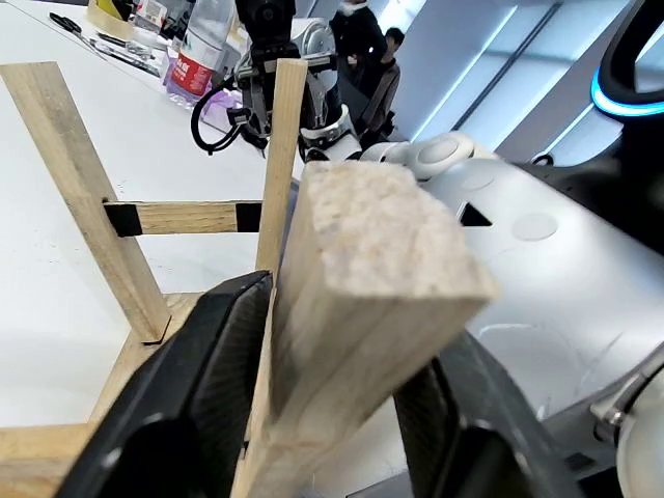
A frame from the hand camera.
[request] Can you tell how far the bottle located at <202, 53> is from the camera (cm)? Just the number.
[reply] 70.1
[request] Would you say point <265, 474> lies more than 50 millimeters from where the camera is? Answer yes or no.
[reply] Yes.
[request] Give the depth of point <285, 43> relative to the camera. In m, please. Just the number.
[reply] 0.300
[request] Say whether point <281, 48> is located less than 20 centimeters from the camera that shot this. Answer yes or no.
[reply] No.
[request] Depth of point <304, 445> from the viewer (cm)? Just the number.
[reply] 8.4
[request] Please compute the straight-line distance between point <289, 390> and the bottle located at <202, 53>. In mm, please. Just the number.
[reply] 853
